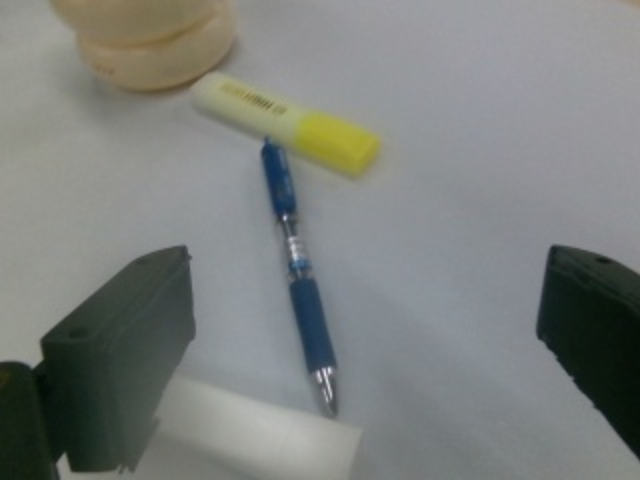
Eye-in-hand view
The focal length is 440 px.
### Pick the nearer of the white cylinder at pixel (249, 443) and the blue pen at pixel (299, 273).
The white cylinder.

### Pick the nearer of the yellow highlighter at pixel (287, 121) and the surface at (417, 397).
The surface at (417, 397).

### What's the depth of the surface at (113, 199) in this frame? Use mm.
230 millimetres.

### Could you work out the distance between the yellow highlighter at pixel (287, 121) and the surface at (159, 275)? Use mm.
165 millimetres.

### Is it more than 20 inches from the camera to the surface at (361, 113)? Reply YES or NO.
NO.

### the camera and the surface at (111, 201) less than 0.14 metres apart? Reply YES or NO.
NO.

